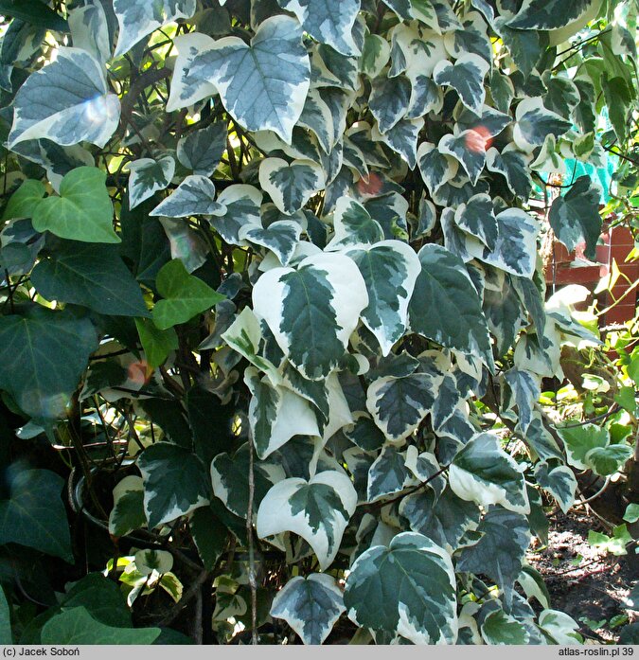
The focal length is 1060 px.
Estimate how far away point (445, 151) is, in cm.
128.1
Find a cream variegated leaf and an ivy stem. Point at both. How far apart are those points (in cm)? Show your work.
Cream variegated leaf: pixel (246, 75), depth ≈ 113.9 cm
Ivy stem: pixel (250, 544), depth ≈ 120.9 cm
Offset across the image ≈ 51.6 cm
Depth offset = 120.9 − 113.9 = 7.0 cm
Total distance = √(offset across the image² + depth offset²) = √(51.6² + 7.0²) = 52.1 cm
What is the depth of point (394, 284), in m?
1.143
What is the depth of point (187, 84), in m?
1.151
